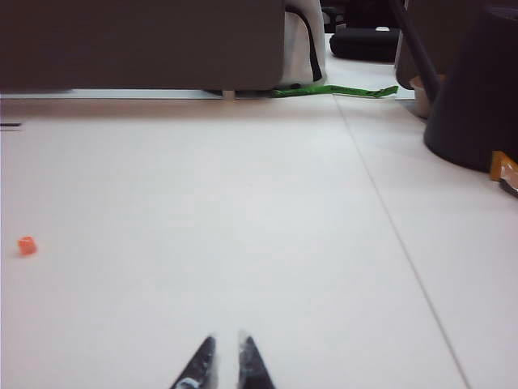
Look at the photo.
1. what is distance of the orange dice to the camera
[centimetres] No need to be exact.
33
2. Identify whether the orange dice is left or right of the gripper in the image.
left
